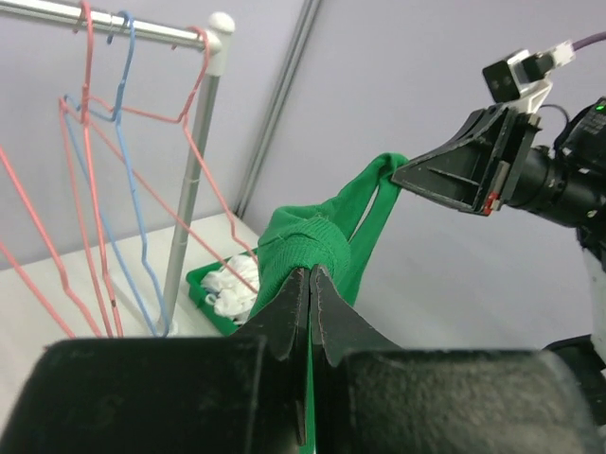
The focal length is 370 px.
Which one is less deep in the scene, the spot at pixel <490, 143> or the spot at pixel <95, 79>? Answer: The spot at pixel <490, 143>
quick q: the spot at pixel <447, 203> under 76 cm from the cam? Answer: Yes
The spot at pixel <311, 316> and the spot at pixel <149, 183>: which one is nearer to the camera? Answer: The spot at pixel <311, 316>
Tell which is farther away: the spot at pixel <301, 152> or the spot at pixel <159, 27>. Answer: The spot at pixel <301, 152>
